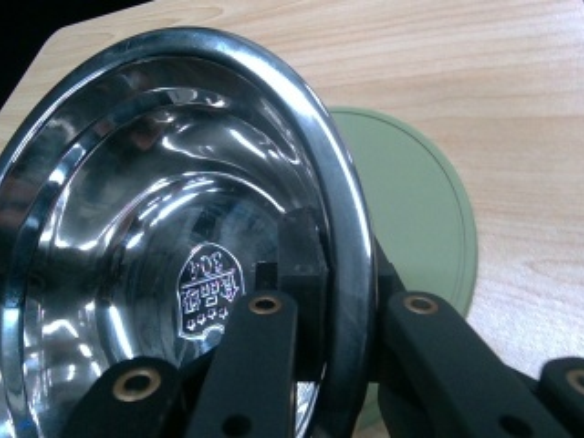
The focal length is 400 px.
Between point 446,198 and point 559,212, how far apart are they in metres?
0.039

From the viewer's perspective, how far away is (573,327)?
12.8cm

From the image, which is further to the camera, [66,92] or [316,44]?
[316,44]

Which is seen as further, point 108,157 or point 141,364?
point 108,157

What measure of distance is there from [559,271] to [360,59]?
146mm

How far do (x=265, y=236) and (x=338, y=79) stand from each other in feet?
0.379

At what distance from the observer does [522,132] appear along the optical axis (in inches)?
6.40

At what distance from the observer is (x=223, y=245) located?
164 mm

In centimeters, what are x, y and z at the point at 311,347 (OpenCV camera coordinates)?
(0.4, 2.5, 7.7)

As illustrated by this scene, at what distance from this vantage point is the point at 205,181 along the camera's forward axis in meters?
0.168

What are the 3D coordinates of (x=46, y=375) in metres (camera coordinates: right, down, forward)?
(-0.099, 0.063, 0.156)

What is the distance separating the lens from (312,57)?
0.240 meters

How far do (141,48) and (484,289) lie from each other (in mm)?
142

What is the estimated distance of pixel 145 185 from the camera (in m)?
0.173

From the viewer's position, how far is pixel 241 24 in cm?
29.2

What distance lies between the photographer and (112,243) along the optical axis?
0.575ft

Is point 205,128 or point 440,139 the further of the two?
point 440,139

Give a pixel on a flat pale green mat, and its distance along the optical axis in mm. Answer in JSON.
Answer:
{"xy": [413, 205], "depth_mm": 166}
